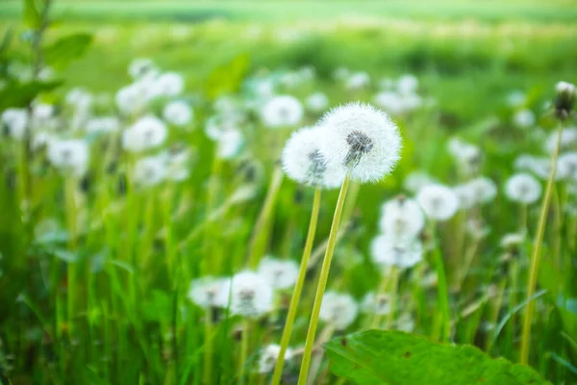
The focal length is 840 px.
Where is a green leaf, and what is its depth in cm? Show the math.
Pixel: (66, 49)
Endpoints: (46, 61), (91, 36)
Apparent span = sqrt((91 - 46)**2 + (61 - 36)**2) = 51 px
Physical span ~ 4.3 cm
Depth = focal length * physical span / apparent span = 840 * 4.3 / 51 = 70.8 cm
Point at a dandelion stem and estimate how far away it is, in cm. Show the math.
Pixel: (537, 254)
Endpoints: (521, 362), (560, 125)
Apparent span = sqrt((560 - 521)**2 + (362 - 125)**2) = 240 px
Physical span ~ 13.5 cm
Depth = focal length * physical span / apparent span = 840 * 13.5 / 240 = 47.2 cm
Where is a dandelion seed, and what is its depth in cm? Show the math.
Pixel: (361, 141)
Endpoints: (327, 113), (392, 167)
Apparent span = sqrt((392 - 327)**2 + (167 - 113)**2) = 85 px
Physical span ~ 4.1 cm
Depth = focal length * physical span / apparent span = 840 * 4.1 / 85 = 40.5 cm
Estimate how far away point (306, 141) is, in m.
0.470
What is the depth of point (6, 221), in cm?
70.9
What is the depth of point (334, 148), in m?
0.407
